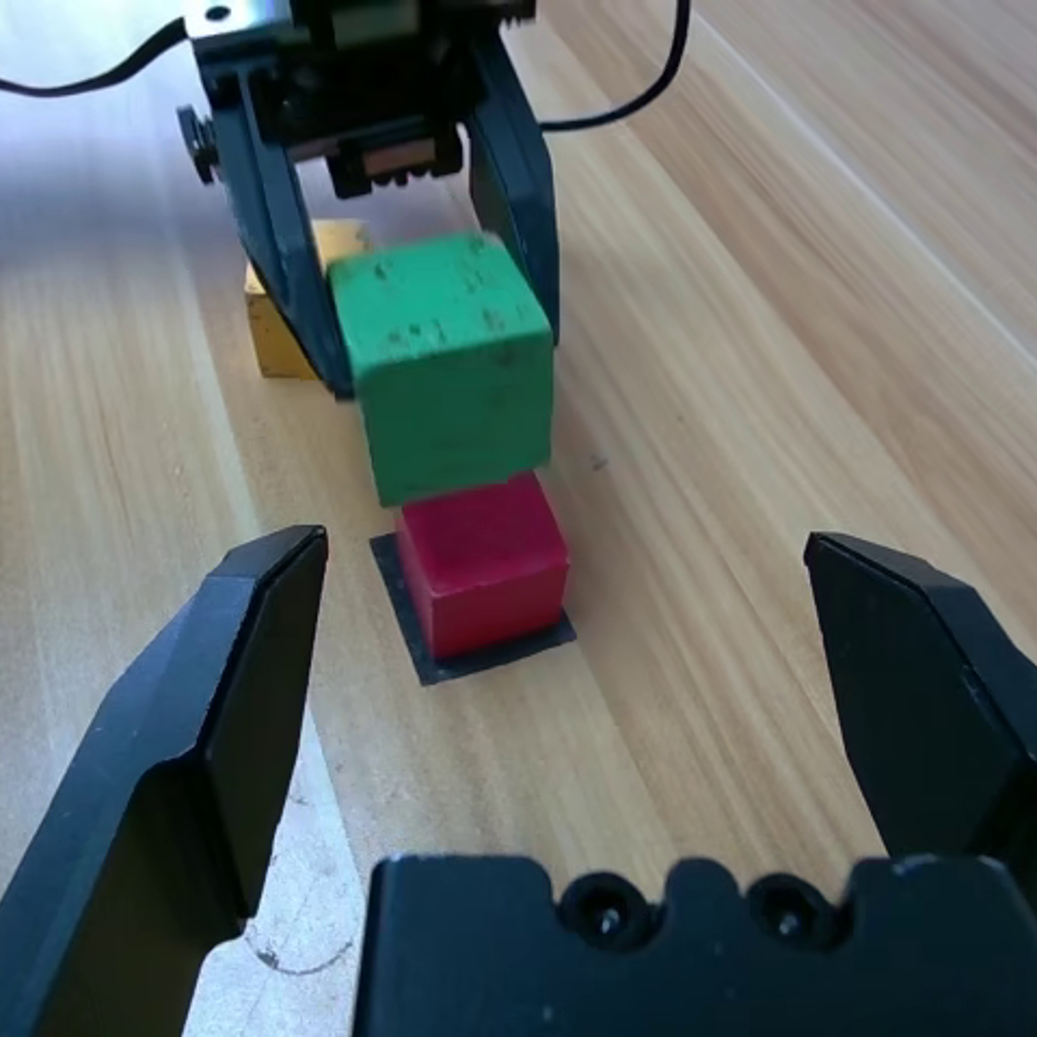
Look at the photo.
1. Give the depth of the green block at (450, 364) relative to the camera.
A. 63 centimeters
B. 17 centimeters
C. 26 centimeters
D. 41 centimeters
B. 17 centimeters
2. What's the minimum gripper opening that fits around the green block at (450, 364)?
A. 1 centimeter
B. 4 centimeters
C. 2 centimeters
B. 4 centimeters
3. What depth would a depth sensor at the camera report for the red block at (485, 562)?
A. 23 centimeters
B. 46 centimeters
A. 23 centimeters
